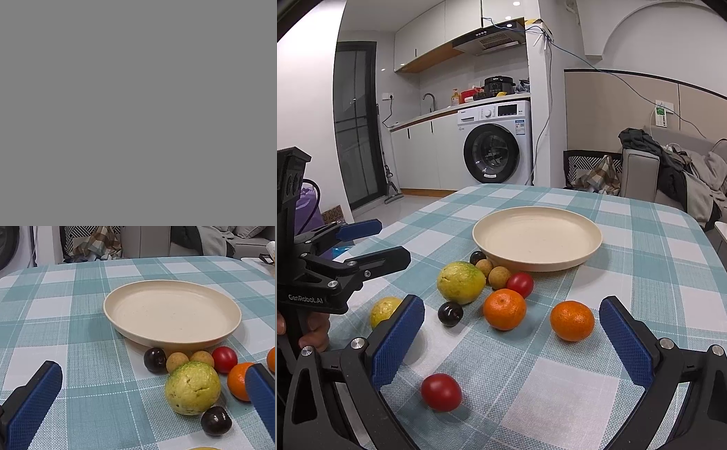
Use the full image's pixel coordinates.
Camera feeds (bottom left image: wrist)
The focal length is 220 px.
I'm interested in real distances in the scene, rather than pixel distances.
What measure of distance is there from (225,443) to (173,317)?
0.813ft

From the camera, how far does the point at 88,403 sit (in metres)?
0.248

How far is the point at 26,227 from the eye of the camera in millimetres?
1481

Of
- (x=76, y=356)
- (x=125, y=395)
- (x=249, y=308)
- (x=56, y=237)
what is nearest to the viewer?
(x=125, y=395)

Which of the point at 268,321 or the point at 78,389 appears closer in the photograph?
the point at 78,389

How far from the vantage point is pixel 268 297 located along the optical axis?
1.557 ft

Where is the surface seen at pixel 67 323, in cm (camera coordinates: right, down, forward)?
(-12.7, -2.3, 38.3)

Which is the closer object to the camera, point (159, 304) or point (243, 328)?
point (243, 328)

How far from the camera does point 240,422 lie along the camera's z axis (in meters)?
0.221

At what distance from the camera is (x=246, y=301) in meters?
0.458

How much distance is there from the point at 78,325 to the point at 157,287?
0.667ft

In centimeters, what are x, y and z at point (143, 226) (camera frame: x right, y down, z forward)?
(3.4, -80.0, 144.8)

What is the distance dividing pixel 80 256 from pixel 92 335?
2428 millimetres

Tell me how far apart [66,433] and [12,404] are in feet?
0.514

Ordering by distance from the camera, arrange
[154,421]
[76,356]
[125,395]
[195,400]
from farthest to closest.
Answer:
1. [76,356]
2. [125,395]
3. [154,421]
4. [195,400]

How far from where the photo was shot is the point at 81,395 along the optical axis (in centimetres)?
25.7

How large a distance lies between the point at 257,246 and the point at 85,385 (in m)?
1.867

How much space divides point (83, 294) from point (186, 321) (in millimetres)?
244

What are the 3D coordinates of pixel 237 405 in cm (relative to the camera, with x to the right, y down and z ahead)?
(11.8, 8.6, 24.1)

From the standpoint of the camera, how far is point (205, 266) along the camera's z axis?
0.648 m

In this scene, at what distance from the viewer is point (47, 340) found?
34.2 centimetres

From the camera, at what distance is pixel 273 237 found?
5.775 feet

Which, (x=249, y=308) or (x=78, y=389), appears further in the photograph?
(x=249, y=308)
